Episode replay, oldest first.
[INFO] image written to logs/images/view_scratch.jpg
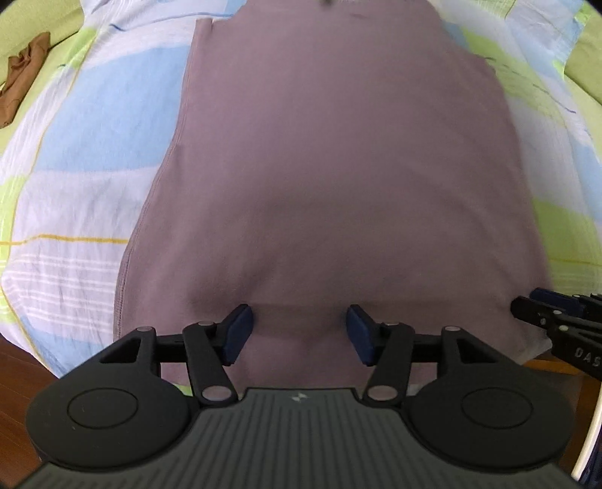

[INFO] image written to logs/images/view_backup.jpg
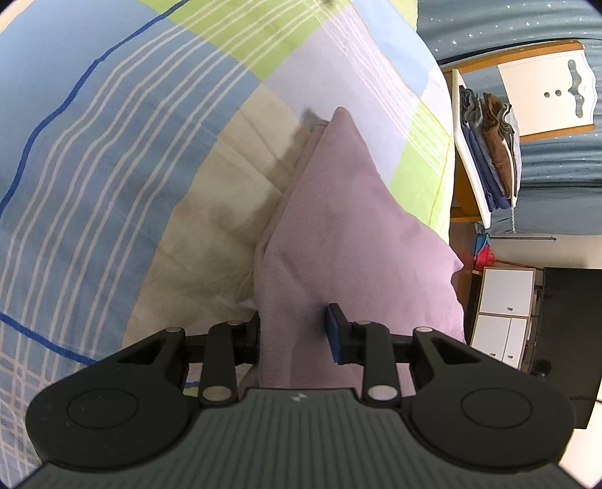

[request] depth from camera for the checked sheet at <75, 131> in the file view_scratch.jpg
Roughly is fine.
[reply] In camera coordinates, the checked sheet at <75, 131> in the file view_scratch.jpg has a depth of 177 mm.
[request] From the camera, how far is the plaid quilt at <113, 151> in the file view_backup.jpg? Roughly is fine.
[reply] The plaid quilt at <113, 151> in the file view_backup.jpg has a depth from the camera of 85 mm.
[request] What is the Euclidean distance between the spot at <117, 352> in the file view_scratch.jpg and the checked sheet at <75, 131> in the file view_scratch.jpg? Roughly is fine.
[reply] Going straight from the spot at <117, 352> in the file view_scratch.jpg to the checked sheet at <75, 131> in the file view_scratch.jpg covers 226 mm.
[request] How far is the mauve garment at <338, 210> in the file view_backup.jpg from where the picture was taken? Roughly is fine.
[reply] The distance from the camera to the mauve garment at <338, 210> in the file view_backup.jpg is 159 mm.
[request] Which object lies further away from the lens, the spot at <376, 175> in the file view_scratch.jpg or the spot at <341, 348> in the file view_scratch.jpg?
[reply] Comparing how far the spot at <376, 175> in the file view_scratch.jpg and the spot at <341, 348> in the file view_scratch.jpg are from the camera, the farther is the spot at <376, 175> in the file view_scratch.jpg.
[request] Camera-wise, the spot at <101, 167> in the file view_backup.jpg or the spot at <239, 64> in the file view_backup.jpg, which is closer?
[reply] The spot at <101, 167> in the file view_backup.jpg and the spot at <239, 64> in the file view_backup.jpg differ in depth, and the closer of them is the spot at <101, 167> in the file view_backup.jpg.
